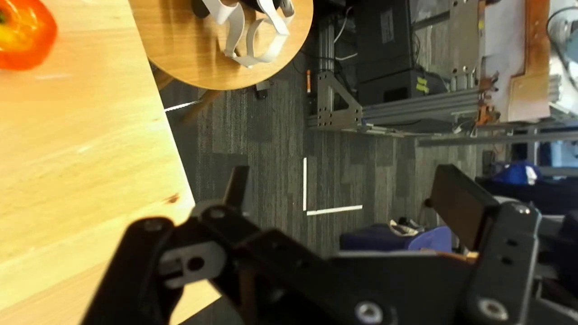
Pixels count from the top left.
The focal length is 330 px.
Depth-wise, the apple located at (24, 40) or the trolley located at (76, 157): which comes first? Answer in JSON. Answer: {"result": "apple"}
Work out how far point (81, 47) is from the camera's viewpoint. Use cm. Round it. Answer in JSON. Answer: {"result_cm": 39}
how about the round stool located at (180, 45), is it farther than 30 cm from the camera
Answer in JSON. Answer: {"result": true}
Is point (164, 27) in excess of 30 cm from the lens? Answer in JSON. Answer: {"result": true}
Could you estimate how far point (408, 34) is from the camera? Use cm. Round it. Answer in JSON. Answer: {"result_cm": 134}
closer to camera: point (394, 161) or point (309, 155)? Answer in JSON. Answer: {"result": "point (309, 155)"}
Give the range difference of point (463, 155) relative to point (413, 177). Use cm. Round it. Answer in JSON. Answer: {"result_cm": 49}
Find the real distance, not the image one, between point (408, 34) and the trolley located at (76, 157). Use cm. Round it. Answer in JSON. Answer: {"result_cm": 131}
